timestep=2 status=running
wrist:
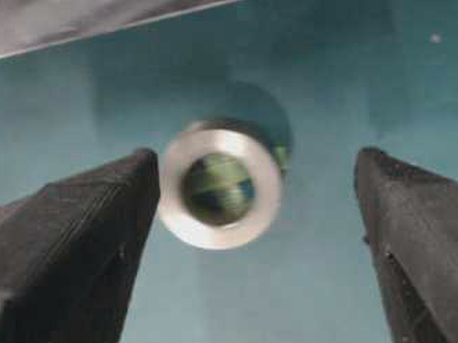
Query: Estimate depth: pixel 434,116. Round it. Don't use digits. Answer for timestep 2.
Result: Eighteen centimetres.
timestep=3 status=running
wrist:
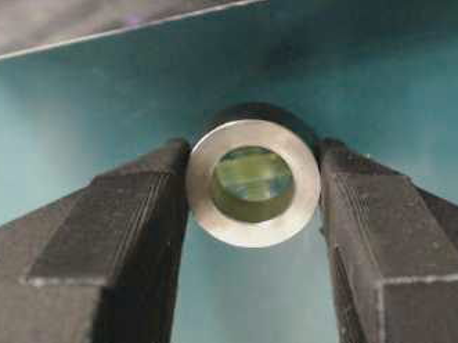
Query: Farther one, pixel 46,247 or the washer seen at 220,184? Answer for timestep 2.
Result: The washer seen at 220,184.
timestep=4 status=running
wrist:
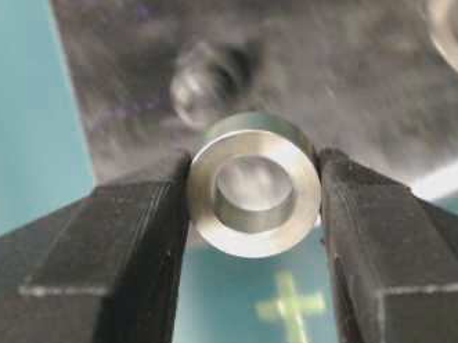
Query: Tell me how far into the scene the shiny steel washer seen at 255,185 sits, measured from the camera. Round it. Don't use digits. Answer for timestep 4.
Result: Twenty-six centimetres.
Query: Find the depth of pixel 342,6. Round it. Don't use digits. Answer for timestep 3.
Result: Sixteen centimetres.
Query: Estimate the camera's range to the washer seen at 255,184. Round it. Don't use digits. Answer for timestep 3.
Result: Seventeen centimetres.
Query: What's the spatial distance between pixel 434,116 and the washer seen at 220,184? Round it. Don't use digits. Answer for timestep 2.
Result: Five centimetres.
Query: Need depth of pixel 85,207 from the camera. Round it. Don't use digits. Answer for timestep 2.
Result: Thirteen centimetres.
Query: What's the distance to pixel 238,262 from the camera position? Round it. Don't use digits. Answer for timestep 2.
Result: Nineteen centimetres.
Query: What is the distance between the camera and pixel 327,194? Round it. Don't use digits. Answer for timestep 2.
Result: Eighteen centimetres.
